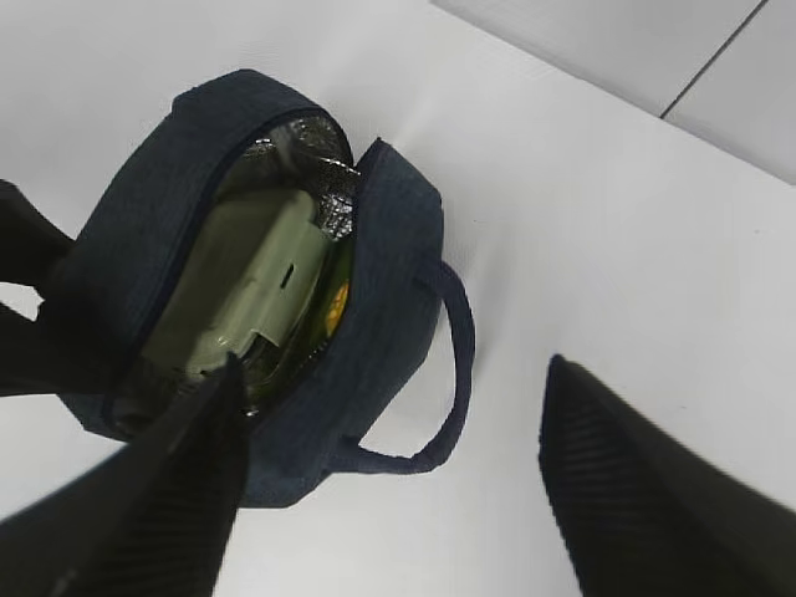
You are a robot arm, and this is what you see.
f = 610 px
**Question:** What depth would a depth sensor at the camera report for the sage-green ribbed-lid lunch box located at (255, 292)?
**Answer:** 37.1 cm

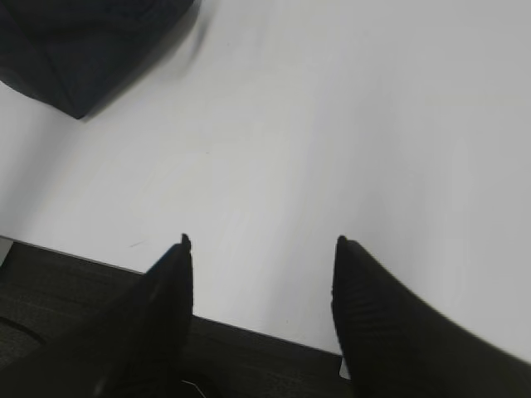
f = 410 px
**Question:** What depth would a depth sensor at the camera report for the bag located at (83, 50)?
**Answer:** 38.5 cm

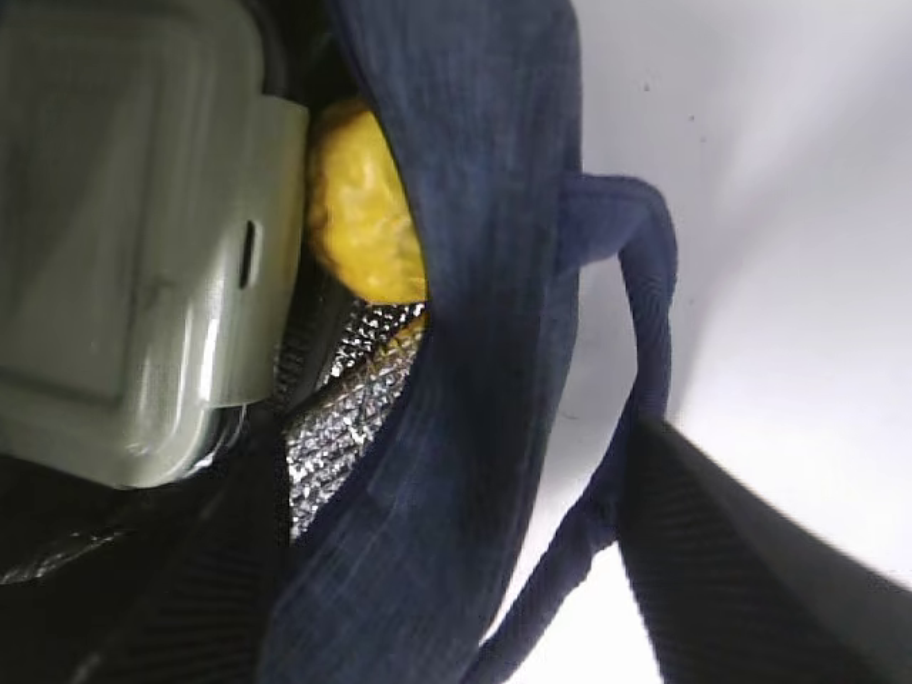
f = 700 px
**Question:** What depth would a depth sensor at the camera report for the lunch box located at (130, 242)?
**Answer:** 18.8 cm

